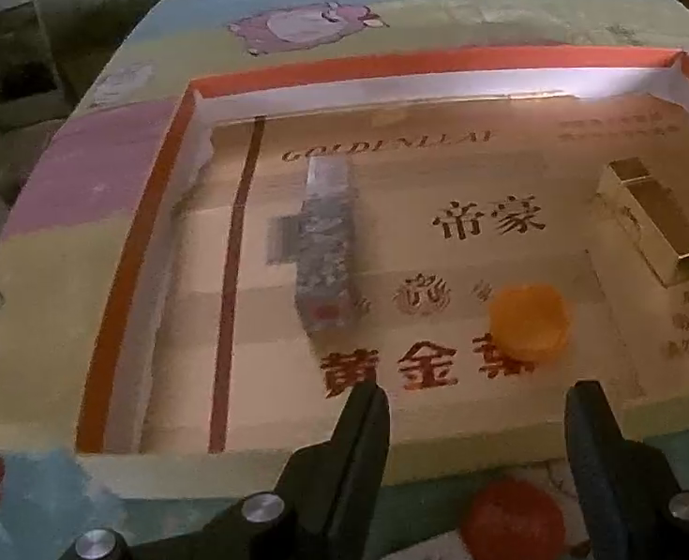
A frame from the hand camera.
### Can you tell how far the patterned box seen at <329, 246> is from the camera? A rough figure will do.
9 inches.

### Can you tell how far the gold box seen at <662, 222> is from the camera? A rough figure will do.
8 inches.

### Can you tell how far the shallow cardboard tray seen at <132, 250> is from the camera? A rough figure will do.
9 inches.

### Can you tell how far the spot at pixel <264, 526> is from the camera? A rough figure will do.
3 inches.

